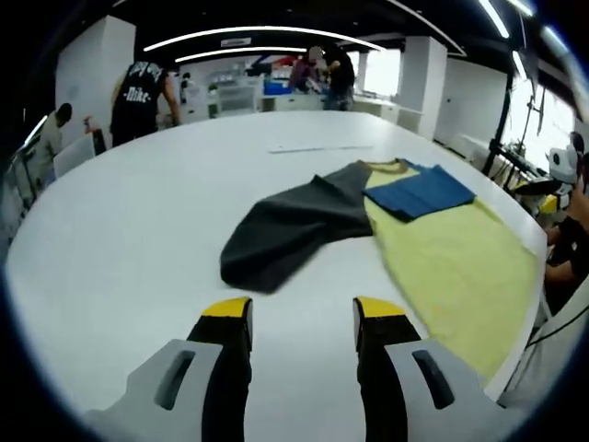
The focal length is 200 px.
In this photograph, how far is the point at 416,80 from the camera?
269.8cm

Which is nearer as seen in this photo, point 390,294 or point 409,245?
point 390,294

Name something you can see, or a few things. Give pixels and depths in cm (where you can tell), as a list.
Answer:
- white table [128, 230]
- thin pale strip [313, 147]: 45.1 cm

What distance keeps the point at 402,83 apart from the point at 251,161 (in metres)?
4.452

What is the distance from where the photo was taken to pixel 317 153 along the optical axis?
1.389 feet

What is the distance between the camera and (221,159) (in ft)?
1.280

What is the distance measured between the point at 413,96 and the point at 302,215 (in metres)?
4.363

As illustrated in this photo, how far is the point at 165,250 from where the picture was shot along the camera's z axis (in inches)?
7.68

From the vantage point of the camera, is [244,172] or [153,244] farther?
[244,172]

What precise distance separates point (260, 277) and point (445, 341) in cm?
19.6

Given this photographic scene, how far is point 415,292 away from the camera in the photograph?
16.9 centimetres

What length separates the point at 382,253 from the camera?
0.209 meters

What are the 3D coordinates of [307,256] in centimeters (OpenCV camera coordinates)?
(0.6, 3.9, 20.2)

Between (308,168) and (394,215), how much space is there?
0.180 m

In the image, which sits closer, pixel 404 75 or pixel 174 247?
pixel 174 247

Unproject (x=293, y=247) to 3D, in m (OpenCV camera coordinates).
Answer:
(-0.009, 0.028, 0.194)

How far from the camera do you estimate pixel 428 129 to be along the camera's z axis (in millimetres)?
3254

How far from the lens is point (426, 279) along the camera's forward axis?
181 millimetres
